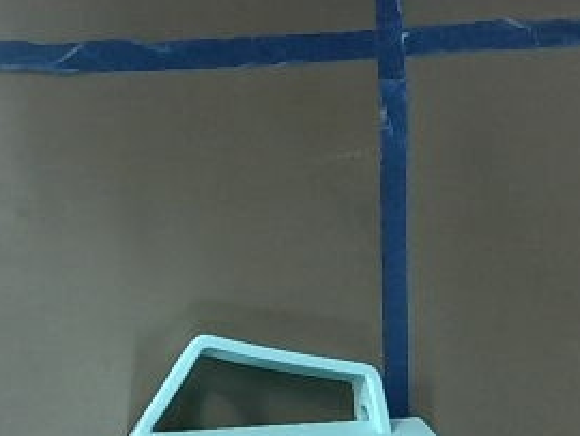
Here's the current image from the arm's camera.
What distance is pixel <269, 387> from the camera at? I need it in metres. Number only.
0.366
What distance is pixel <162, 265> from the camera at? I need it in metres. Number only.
0.351
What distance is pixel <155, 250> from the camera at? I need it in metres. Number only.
0.350
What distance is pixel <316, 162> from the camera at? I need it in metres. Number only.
0.357
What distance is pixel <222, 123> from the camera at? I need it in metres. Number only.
0.348
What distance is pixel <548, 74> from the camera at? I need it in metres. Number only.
0.369
